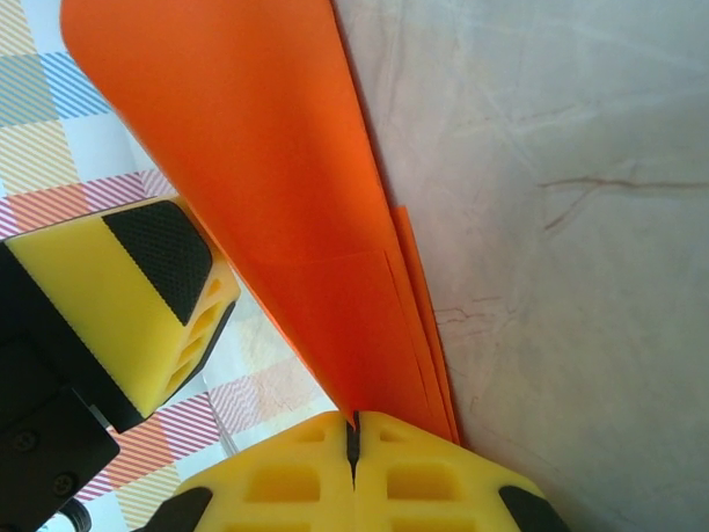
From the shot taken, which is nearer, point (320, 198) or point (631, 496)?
point (631, 496)

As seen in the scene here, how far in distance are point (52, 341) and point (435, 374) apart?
0.100 meters

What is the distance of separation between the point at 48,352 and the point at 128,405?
26 millimetres

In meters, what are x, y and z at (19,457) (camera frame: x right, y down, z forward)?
(-0.083, 0.047, 0.110)

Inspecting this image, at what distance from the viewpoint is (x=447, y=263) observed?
7.4cm

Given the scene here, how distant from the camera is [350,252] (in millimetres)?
82

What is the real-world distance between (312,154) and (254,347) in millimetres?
178

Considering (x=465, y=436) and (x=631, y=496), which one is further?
(x=465, y=436)

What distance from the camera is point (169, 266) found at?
93 mm

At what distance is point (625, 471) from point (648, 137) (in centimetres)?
3.9

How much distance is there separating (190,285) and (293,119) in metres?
0.040

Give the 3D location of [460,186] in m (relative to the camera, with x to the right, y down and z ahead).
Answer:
(0.015, -0.011, 0.066)

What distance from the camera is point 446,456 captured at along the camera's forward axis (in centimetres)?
7.0

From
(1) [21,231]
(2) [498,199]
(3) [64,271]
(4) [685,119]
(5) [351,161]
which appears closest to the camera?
(4) [685,119]

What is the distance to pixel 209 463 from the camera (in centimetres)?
71.5

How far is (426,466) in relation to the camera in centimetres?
6.9

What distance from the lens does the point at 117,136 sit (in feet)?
2.103

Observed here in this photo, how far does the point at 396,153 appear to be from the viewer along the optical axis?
77mm

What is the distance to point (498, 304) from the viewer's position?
0.216 feet

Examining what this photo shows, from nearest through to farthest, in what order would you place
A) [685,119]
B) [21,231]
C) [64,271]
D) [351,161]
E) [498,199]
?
1. [685,119]
2. [498,199]
3. [351,161]
4. [64,271]
5. [21,231]

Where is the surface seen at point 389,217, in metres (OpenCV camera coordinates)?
(0.006, -0.008, 0.079)

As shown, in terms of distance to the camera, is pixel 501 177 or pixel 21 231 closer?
pixel 501 177

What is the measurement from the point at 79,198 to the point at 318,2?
0.662m
